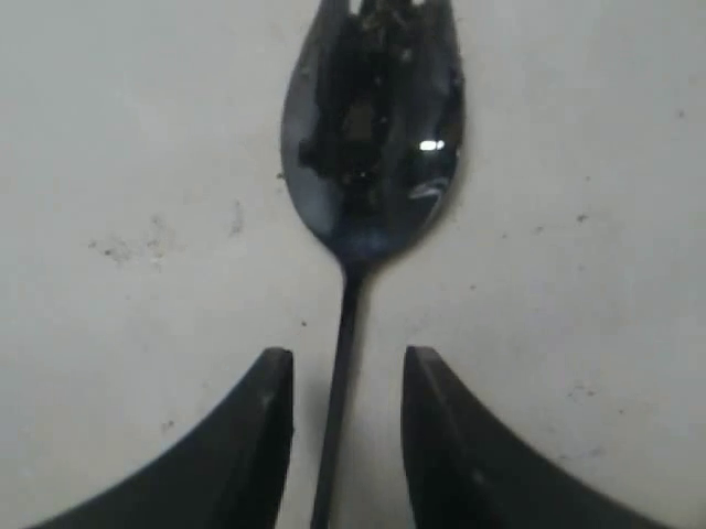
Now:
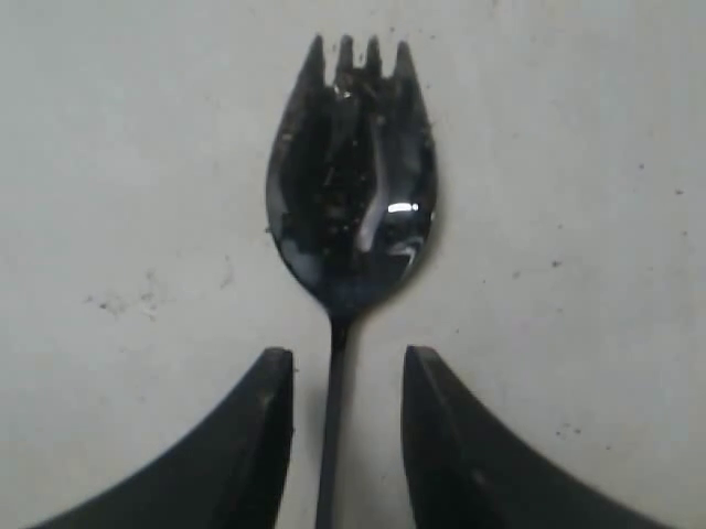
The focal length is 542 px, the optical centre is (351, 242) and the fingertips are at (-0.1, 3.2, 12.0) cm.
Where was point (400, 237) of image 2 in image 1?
[424, 178]
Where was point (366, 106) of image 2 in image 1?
[392, 37]
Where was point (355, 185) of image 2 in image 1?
[375, 128]
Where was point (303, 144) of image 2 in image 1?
[322, 81]
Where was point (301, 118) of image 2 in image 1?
[321, 51]
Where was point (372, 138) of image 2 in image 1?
[396, 74]
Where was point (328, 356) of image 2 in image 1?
[338, 318]
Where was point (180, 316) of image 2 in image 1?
[187, 266]
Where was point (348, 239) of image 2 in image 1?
[364, 186]
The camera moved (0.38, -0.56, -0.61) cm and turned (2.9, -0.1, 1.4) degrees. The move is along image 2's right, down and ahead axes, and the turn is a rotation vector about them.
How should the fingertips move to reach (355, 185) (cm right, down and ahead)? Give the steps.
In image 1: (375, 128)
Lens distortion: small
With the camera's turn undone = (375, 128) rotated by (-2.9, 0.1, -1.4) degrees = (373, 156)
Shift in y = 156 - 185 = -29 px
Pixels from centre = 156 - 242 = -86 px
Depth = (focal length * move down - pixels from centre * move ahead) / shift = (542 * (-0.56) - (-86) * (-0.61)) / (-29) = (-303.52 - 52.46) / (-29) = -355.98 / (-29) = 12.3 cm
Right of the camera = (x - centre x) * depth / focal length = (355 - 351) * 12.3 / 542 = 0.1 cm
Down from the camera = (y - centre y) * depth / focal length = (185 - 242) * 12.3 / 542 = -1.3 cm
From the fingertips = (right, down, depth) - fingertips = (0.1, -1.3, 12.3) - (-0.1, 3.2, 12.0) = (0.2, -4.5, 0.3) cm
Is that point where the fingertips would close? no
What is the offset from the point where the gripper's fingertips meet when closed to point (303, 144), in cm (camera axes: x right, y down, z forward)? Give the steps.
In image 1: (322, 81)
Lens distortion: small
With the camera's turn undone = (322, 81) rotated by (-2.9, 0.1, -1.4) degrees = (320, 111)
Shift in y = 111 - 144 = -33 px
Pixels from centre = 111 - 242 = -131 px
Depth = (focal length * move down - pixels from centre * move ahead) / shift = (542 * (-0.56) - (-131) * (-0.61)) / (-33) = (-303.52 - 79.91) / (-33) = -383.43 / (-33) = 11.6 cm
Right of the camera = (x - centre x) * depth / focal length = (303 - 351) * 11.6 / 542 = -1.0 cm
Down from the camera = (y - centre y) * depth / focal length = (144 - 242) * 11.6 / 542 = -2.1 cm
From the fingertips = (right, down, depth) - fingertips = (-1.0, -2.1, 11.6) - (-0.1, 3.2, 12.0) = (-0.9, -5.3, -0.4) cm
Is that point where the fingertips would close? no
